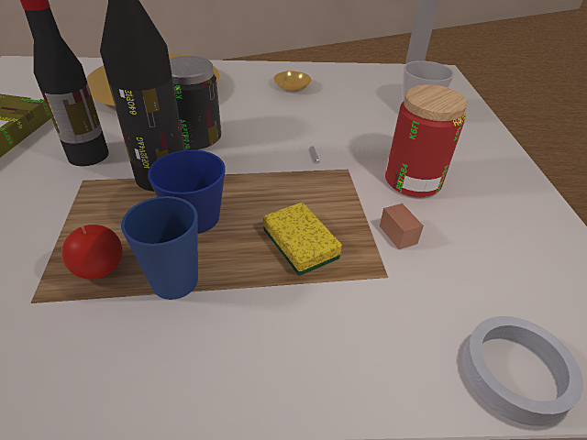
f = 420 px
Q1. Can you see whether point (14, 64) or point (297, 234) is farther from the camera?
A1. point (14, 64)

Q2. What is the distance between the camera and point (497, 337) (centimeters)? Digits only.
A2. 43

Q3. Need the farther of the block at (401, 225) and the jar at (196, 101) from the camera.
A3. jar

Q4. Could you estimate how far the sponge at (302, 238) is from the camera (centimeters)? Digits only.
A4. 49

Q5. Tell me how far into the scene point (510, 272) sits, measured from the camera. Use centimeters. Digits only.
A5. 50

